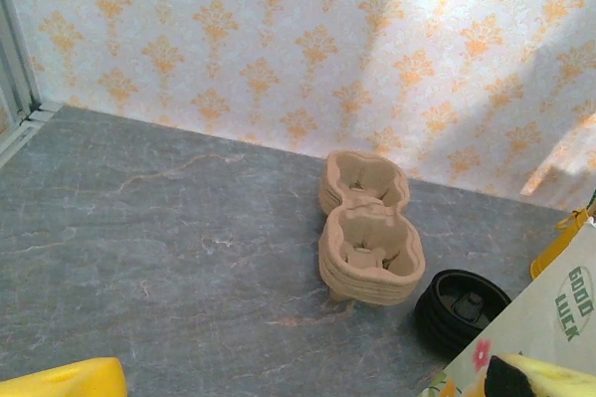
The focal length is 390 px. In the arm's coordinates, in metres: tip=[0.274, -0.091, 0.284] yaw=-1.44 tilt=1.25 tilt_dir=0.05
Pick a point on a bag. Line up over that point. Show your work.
Bag: at (562, 322)
Spot straight below the gripper: below the picture
Gap right in the picture ≈ 0.141 m
Gap up in the picture ≈ 0.062 m
Picture right, in the arm's axes = (cos(yaw), sin(yaw)) = (cos(-1.44), sin(-1.44)) = (0.130, -0.991)
Picture up, in the arm's axes = (-sin(yaw), cos(yaw)) = (0.991, 0.130)
Move = gap right * picture right + gap up * picture up = 0.141 * (0.130, -0.991) + 0.062 * (0.991, 0.130) = (0.080, -0.132) m
Target = tip + move = (0.274, -0.091) + (0.080, -0.132) = (0.354, -0.223) m
Length of the move = sqrt(0.080^2 + (-0.132)^2) = 0.154 m
Lined up to begin with (within 0.02 m)? 0.154 >= 0.02, so no
